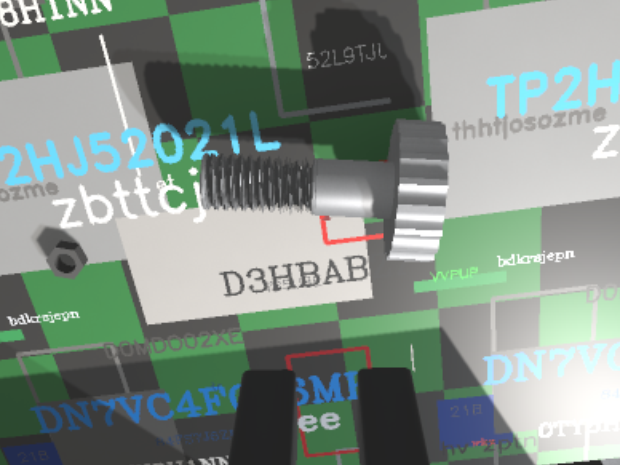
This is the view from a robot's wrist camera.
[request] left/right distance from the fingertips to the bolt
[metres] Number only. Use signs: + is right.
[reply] 0.009
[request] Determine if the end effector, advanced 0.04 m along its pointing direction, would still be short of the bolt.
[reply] Yes.
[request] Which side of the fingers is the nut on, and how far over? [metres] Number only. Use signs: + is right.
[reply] -0.104
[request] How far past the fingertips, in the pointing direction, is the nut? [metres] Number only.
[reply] 0.139
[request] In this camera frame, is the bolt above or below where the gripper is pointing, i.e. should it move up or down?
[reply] up
